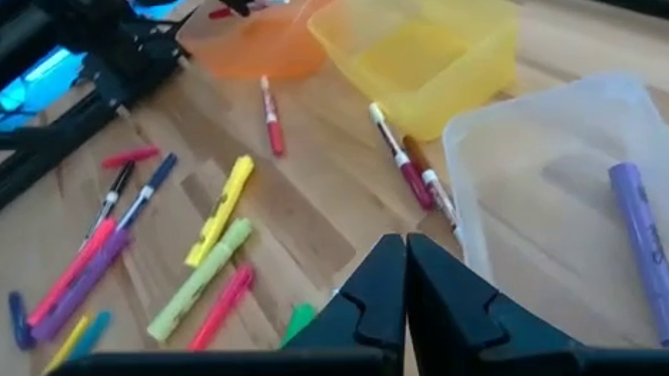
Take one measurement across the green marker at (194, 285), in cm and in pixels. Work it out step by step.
Physical span: about 11.8 cm
Opposite edges: (154, 336), (246, 220)
Span in pixels = sqrt((246 - 154)^2 + (336 - 220)^2) = 148 px
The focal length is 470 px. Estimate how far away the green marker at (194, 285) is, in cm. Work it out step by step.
Distance = focal length * physical span / span in pixels = 470 * 11.8 / 148 = 37.5 cm
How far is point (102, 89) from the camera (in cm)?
64.3
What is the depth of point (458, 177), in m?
0.310
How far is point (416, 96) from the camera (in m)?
0.352
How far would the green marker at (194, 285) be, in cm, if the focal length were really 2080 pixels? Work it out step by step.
Distance = focal length * physical span / span in pixels = 2080 * 11.8 / 148 = 165.8 cm
